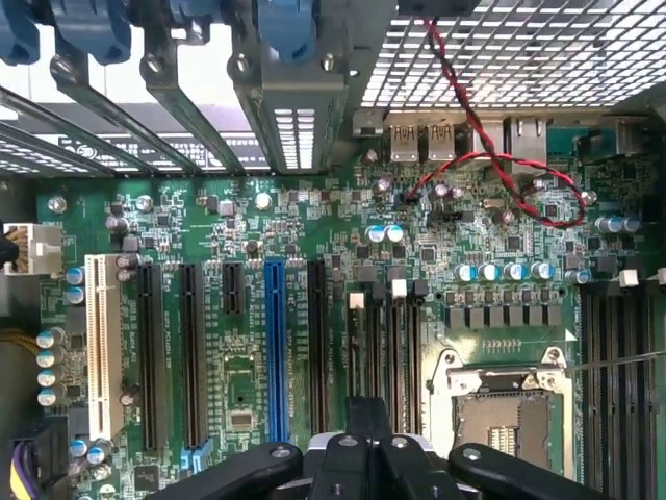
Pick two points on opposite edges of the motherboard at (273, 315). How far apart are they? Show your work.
Real size ≈ 27.5 cm
Edge pixels: (43, 325), (581, 303)
Apparent size = √((581 − 43)² + (325 − 303)²) = 538 px
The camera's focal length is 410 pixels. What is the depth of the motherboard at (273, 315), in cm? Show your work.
Distance from the camera = focal length × real size ÷ apparent size = 410 × 27.5 ÷ 538 = 21.0 cm
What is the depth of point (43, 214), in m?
0.198
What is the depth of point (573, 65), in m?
0.134
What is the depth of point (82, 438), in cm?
19.6
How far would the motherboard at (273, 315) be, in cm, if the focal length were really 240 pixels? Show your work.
Distance from the camera = focal length × real size ÷ apparent size = 240 × 27.5 ÷ 538 = 12.3 cm
